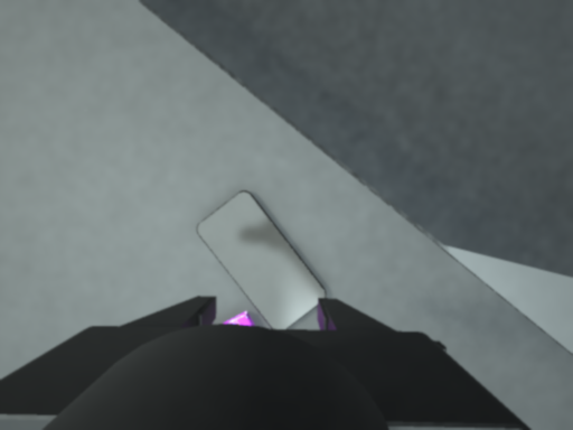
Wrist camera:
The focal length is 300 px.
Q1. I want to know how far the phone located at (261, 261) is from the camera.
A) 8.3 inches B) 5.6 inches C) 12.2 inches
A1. C)

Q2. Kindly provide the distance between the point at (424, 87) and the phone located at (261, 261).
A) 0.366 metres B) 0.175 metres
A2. A)

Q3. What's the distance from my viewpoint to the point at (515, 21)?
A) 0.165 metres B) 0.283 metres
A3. B)

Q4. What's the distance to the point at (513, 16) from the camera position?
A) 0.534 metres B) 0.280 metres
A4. B)

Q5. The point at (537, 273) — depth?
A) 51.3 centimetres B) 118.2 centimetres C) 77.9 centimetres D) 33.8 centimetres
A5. B)

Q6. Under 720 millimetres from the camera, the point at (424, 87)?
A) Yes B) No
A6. A)

